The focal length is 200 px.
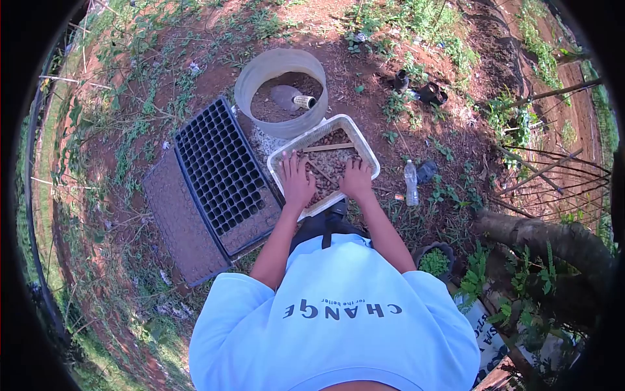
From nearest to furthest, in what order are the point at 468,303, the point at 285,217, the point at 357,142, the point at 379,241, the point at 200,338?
1. the point at 200,338
2. the point at 379,241
3. the point at 285,217
4. the point at 357,142
5. the point at 468,303

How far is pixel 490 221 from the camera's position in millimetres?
1002

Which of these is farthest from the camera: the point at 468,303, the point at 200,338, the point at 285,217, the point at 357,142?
the point at 468,303

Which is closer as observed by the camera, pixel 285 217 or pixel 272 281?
pixel 272 281

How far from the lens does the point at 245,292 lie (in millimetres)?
293

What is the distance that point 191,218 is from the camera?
642mm

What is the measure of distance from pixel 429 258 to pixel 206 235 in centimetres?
120.5

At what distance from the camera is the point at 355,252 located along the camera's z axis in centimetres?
40.5

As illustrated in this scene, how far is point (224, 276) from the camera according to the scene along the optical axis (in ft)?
1.07

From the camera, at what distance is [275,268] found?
409 mm

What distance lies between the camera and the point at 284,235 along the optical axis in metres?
0.47

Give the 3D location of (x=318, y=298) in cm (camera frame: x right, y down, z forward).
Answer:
(-0.2, 14.4, 25.7)

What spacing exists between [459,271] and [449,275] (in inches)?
7.34

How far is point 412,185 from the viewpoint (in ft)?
4.15

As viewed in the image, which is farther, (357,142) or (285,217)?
(357,142)

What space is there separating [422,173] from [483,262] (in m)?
0.75

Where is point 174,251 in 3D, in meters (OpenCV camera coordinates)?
(-0.612, 0.229, 0.651)

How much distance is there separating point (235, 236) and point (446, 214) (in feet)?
4.47

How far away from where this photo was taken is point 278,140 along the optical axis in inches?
25.94

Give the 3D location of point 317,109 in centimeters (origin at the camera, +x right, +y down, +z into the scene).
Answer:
(-0.7, -23.2, 49.8)

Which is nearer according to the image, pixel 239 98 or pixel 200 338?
pixel 200 338

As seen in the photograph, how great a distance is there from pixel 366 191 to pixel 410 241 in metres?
1.02

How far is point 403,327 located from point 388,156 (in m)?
1.29
